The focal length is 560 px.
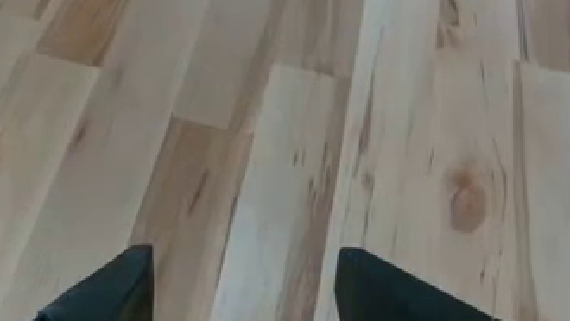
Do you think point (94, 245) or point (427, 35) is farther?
point (427, 35)

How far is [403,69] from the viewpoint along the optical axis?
32.1 cm

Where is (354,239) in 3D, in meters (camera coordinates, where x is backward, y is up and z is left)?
(-0.267, -0.037, -0.031)

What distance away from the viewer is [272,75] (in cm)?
30.3

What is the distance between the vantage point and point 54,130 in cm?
26.4

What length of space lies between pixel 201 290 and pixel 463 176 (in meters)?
0.144

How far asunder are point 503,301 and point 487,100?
11.1 centimetres

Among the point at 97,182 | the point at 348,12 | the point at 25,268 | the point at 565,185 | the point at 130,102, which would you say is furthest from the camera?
the point at 348,12

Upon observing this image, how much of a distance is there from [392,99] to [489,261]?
9.5cm

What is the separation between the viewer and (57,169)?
25.4cm

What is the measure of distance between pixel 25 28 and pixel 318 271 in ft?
0.659

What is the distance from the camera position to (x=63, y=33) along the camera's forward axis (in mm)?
292

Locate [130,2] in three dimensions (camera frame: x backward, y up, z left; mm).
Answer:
(-311, 90, 88)

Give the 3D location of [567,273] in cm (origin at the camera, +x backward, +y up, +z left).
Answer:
(-27.9, -5.3, -13.0)

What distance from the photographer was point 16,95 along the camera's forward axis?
269 mm

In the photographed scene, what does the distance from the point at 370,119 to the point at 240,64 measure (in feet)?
0.244

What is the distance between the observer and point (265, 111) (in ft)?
0.956

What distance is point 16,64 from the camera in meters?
0.278

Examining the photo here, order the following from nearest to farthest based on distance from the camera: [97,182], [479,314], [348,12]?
1. [479,314]
2. [97,182]
3. [348,12]

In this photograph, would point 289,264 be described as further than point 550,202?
No

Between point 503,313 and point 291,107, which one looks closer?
point 503,313

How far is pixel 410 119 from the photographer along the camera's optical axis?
30.5 cm

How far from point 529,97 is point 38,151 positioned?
0.261 m
